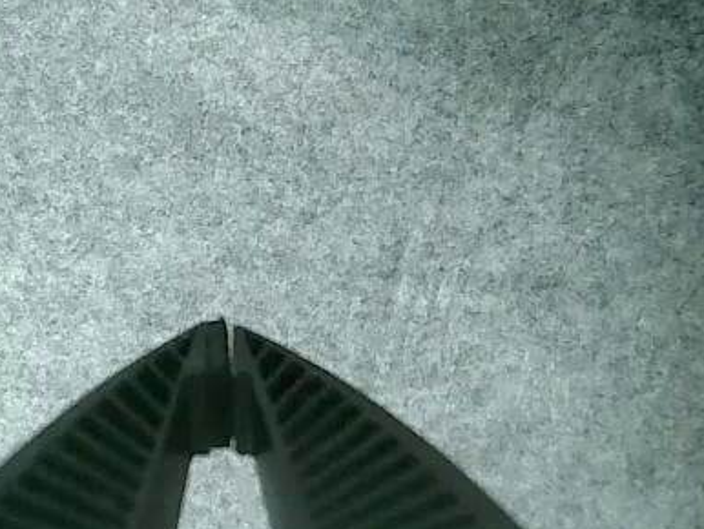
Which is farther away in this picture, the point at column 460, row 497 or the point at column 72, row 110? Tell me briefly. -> Farther: the point at column 72, row 110
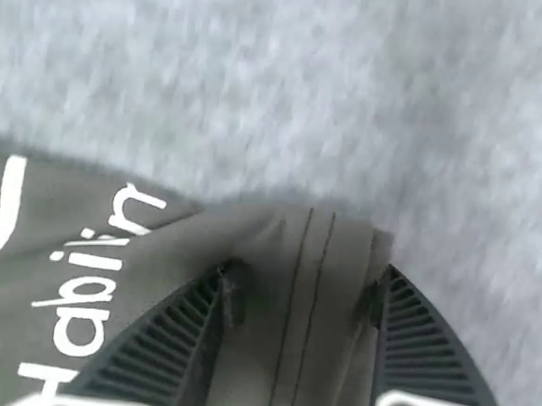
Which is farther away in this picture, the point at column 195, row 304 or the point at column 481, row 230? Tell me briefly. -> Farther: the point at column 481, row 230
